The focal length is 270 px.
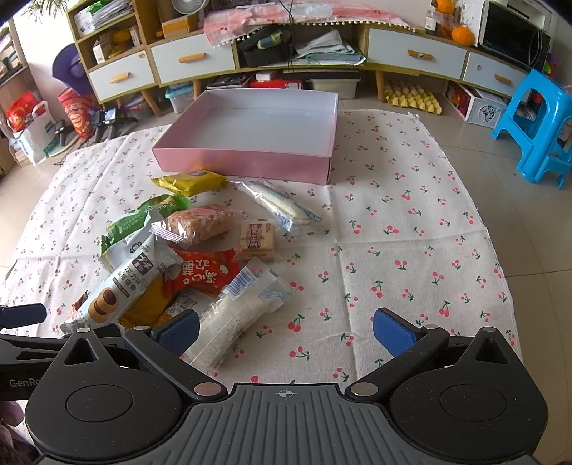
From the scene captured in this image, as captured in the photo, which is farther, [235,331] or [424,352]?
[235,331]

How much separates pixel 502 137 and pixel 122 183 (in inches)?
60.90

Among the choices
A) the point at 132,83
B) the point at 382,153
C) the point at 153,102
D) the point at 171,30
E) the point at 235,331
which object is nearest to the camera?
the point at 235,331

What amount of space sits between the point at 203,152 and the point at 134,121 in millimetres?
1193

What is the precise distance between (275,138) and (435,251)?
0.282 metres

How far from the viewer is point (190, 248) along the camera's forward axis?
28.1 centimetres

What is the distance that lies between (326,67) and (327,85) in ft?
0.370

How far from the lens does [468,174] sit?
2.624 ft

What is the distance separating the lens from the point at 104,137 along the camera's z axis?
1.066 m

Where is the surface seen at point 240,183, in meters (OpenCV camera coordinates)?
(-0.055, -0.074, 0.303)

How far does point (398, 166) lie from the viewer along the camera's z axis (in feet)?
1.134

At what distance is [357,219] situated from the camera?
29.7cm

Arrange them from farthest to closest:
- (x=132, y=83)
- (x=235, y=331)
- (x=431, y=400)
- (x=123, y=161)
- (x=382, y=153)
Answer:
(x=132, y=83), (x=123, y=161), (x=382, y=153), (x=235, y=331), (x=431, y=400)

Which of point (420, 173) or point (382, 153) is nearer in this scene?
point (420, 173)

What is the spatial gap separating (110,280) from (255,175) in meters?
0.221

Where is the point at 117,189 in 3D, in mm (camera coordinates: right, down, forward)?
(-271, -92, 357)

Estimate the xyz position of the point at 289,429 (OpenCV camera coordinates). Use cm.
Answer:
(0.0, 3.6, 4.4)

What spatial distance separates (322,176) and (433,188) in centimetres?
15.1

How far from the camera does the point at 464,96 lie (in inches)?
37.55

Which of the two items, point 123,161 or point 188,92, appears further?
point 188,92

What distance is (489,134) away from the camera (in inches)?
37.50

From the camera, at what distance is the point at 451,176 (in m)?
0.317

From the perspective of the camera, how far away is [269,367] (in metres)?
0.213
